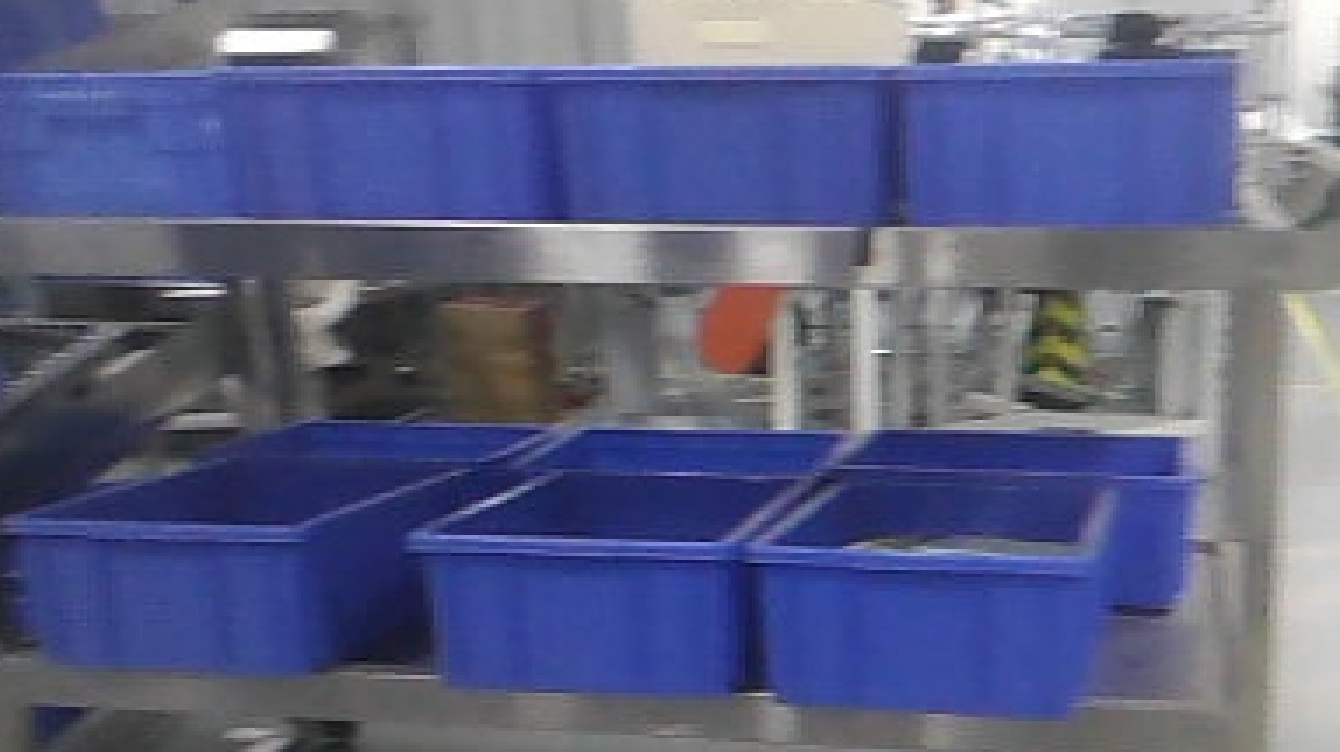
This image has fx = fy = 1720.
The breadth of the large blue bin at 1012,141 is about 0.15 metres.
The depth of the long blue bin at 911,589 is 1.72 metres.
Physically, the large blue bin at 1012,141 is about 0.32 metres in length.
The distance between the lens and the large blue bin at 1012,141 is 1.71 metres.
